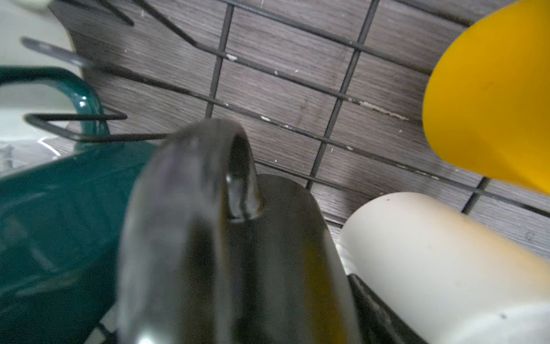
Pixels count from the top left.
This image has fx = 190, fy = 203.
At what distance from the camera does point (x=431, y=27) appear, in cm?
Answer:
It's 11.8 cm away.
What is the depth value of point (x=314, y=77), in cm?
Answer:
About 12.7 cm from the camera.
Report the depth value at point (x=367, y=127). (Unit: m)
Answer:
Around 0.135 m.
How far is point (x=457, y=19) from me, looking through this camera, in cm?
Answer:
I'd say 11.6 cm.
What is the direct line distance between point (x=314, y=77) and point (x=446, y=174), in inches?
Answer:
4.7 in
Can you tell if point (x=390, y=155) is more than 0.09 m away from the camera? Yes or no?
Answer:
Yes
